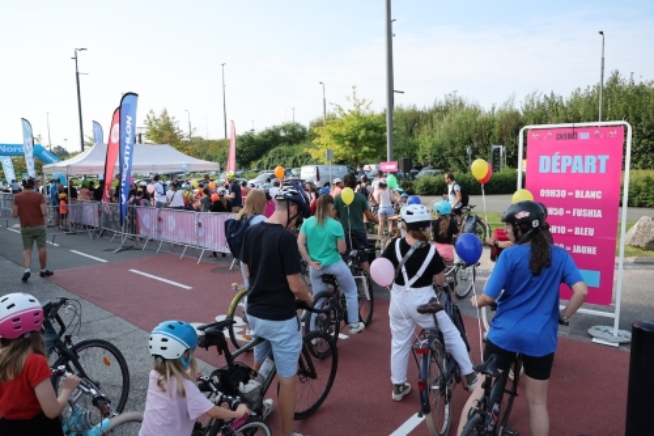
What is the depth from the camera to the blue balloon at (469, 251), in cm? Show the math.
Opposite edges: (468, 232), (468, 265)
True span across the view: about 29.3 cm
Apparent span = 265 - 232 = 33 px
Focal length: about 490 px
Distance from the camera = focal length * true span / apparent span = 490 * 29.3 / 33 = 435.1 cm
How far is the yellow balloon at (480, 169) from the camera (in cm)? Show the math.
Opposite edges: (479, 158), (479, 181)
True span across the view: about 28.6 cm
Apparent span = 181 - 158 = 23 px
Distance from the camera = focal length * true span / apparent span = 490 * 28.6 / 23 = 609.3 cm
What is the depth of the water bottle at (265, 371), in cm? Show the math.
Opposite edges: (272, 359), (259, 381)
True span across the view: about 19.5 cm
Apparent span = sqrt((272 - 259)^2 + (381 - 359)^2) = 26 px
Distance from the camera = focal length * true span / apparent span = 490 * 19.5 / 26 = 367.5 cm
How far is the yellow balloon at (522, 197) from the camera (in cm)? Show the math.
Opposite edges: (511, 199), (533, 196)
True span across the view: about 24.6 cm
Apparent span = sqrt((533 - 511)^2 + (199 - 196)^2) = 22 px
Distance from the camera = focal length * true span / apparent span = 490 * 24.6 / 22 = 547.9 cm
